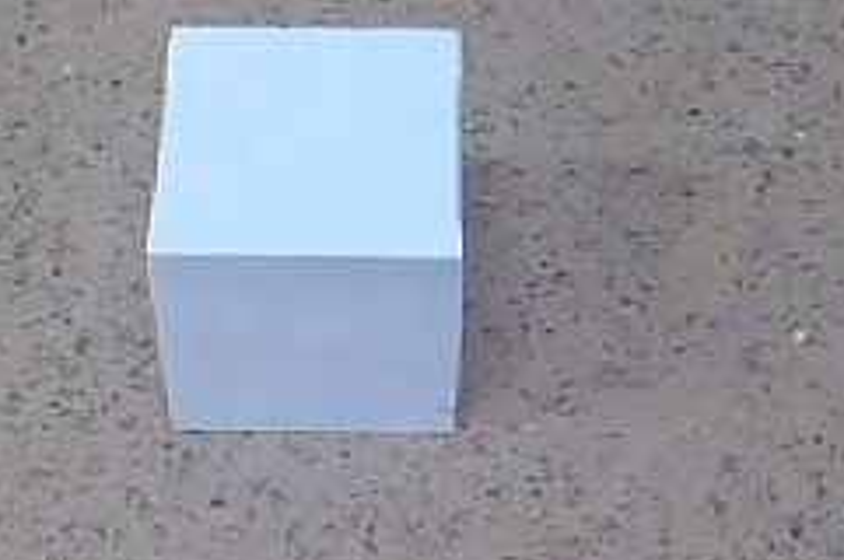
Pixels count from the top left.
From the camera, how far is the pebbly blue block located at [302, 246]?
[A] 0.610 m
[B] 2.261 m
[C] 1.174 m
[D] 0.316 m
D
How long is the pebbly blue block located at [302, 246] in reality?
[A] 0.017 m
[B] 0.083 m
[C] 0.038 m
B
How wide do my fingers need to spread to hold the pebbly blue block located at [302, 246]?
[A] 0.057 m
[B] 0.089 m
A
